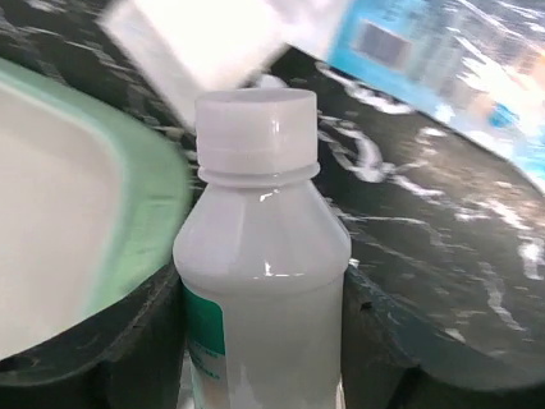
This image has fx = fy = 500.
**Question:** Please report the distance between the lens and pixel (x=154, y=73). Use millimetres. Leave out the unit.
**Answer:** 303

**Question:** Pixel (x=448, y=40) is how far from the camera in millimetres? Leave out the unit.
**Answer:** 255

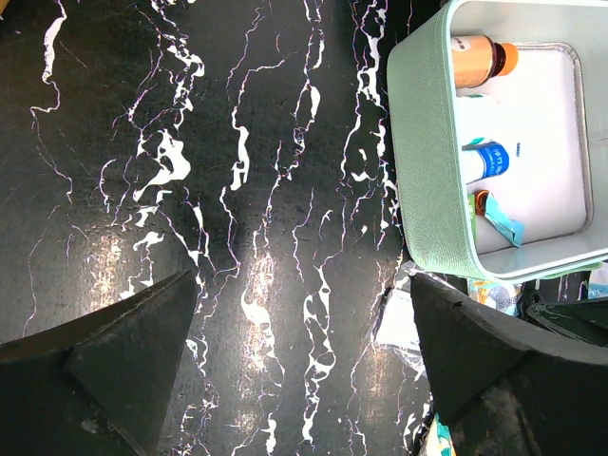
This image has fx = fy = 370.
**Question:** Please report the distance between the lens and pixel (x=186, y=122). Use millimetres. Leave out the unit.
**Answer:** 288

**Question:** Pixel (x=429, y=209) is how far from the camera in millimetres? Leave out the unit.
**Answer:** 305

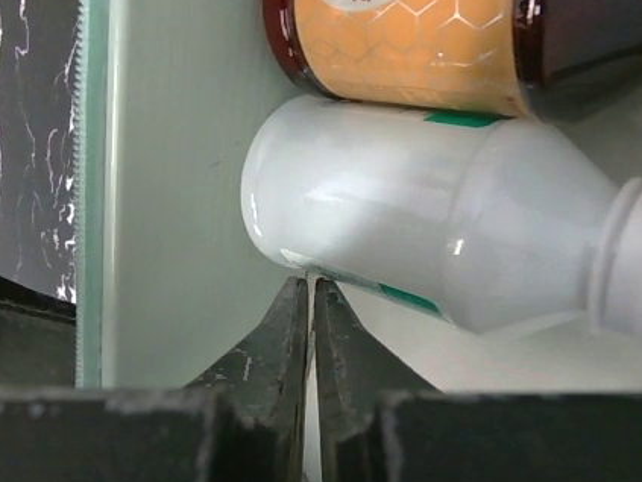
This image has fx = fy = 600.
**Question:** Please report the distance between the lens and pixel (x=390, y=88). Use millimetres. Leave out the unit.
**Answer:** 119

**Question:** Pixel (x=276, y=331) is how far from the camera in millimetres? Leave out the unit.
**Answer:** 106

